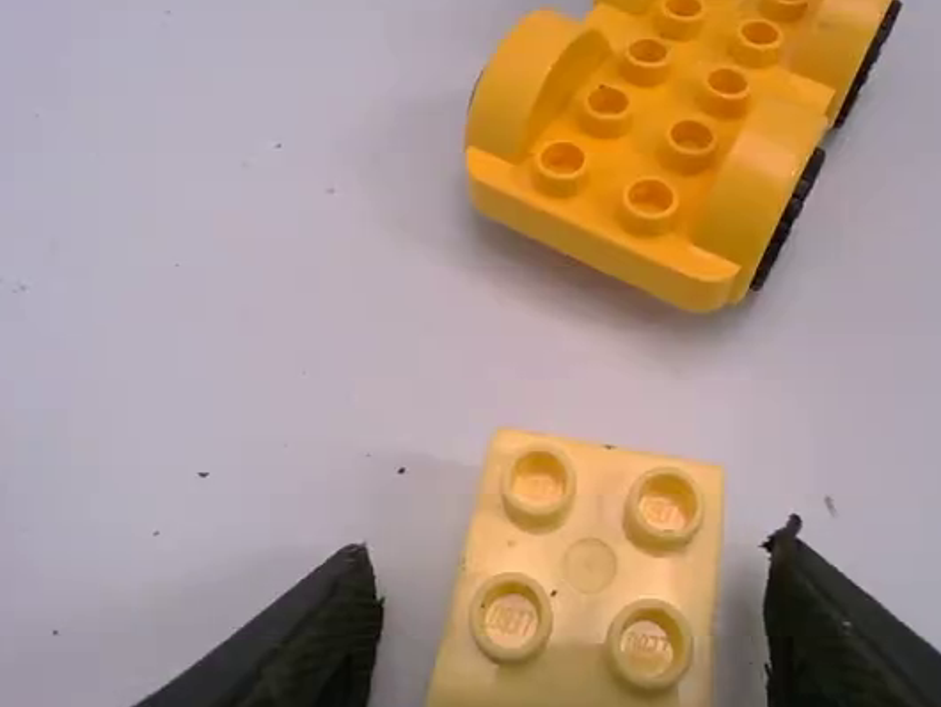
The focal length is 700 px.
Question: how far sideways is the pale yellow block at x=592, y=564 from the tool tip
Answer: 0.002 m to the right

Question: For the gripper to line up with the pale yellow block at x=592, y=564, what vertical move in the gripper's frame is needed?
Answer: 0.009 m up

